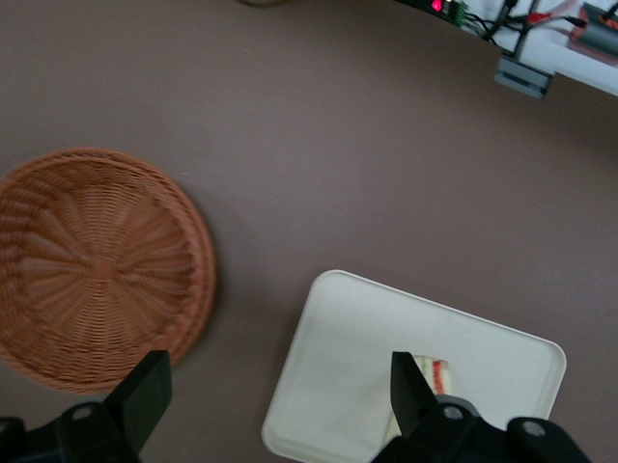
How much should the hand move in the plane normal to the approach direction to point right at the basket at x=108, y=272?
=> 25.0 cm to the left, 4.7 cm down
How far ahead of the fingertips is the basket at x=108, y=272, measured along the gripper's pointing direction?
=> around 31.9 cm
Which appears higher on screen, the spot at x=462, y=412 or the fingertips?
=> the fingertips
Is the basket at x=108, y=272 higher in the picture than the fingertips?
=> yes
